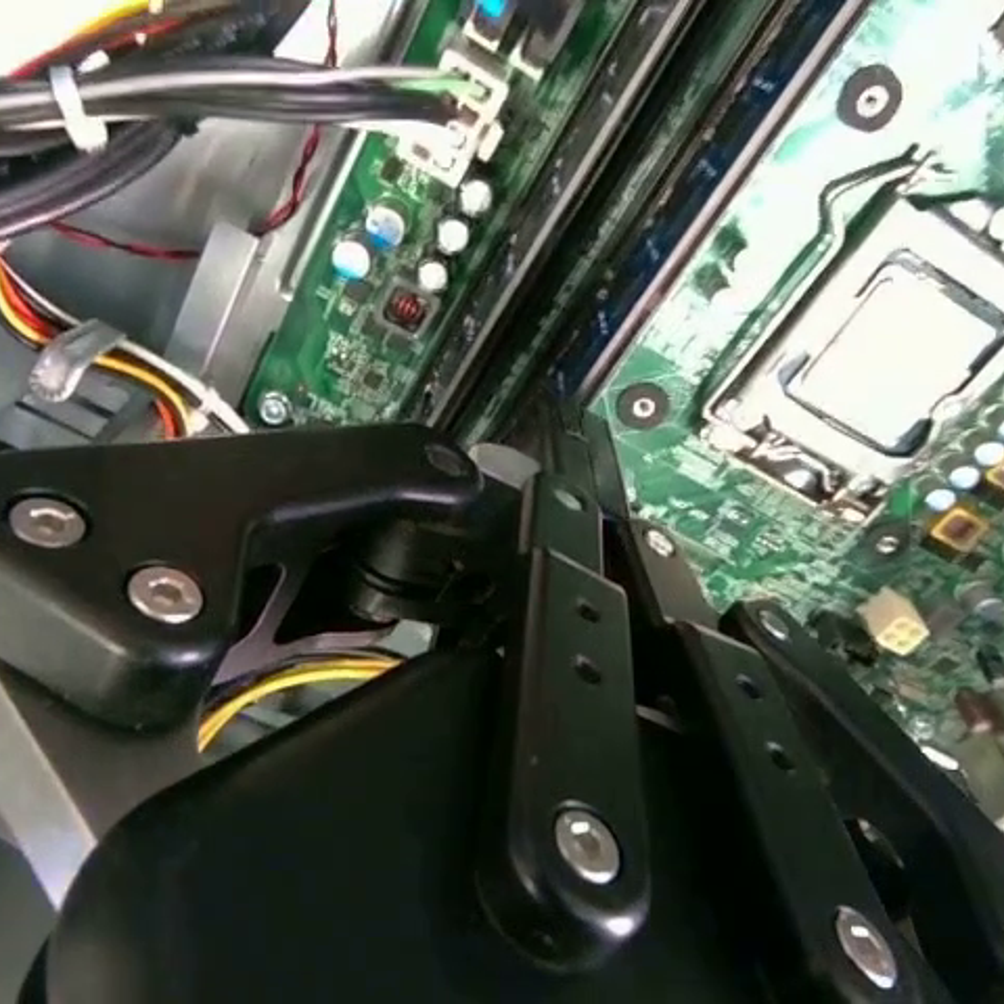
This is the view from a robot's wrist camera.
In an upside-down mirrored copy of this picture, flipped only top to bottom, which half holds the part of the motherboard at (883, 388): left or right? right
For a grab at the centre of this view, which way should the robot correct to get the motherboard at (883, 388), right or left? right
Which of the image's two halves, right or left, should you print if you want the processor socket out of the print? left
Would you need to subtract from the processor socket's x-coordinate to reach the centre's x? yes
